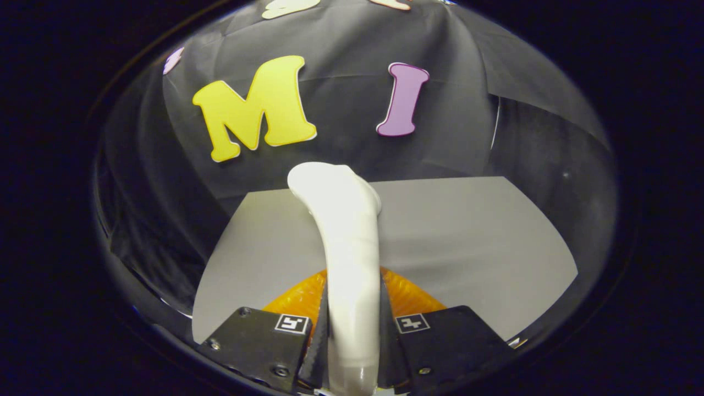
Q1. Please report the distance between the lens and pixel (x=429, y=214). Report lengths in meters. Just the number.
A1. 0.201

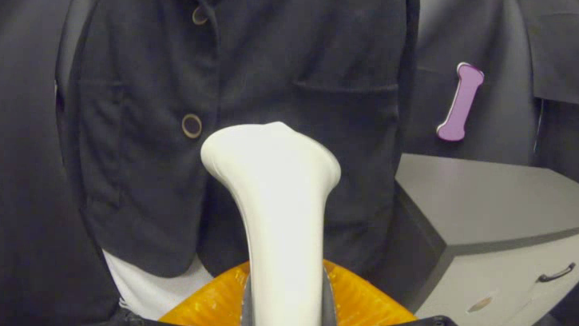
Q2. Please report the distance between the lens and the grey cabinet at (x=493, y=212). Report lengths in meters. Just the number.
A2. 0.211

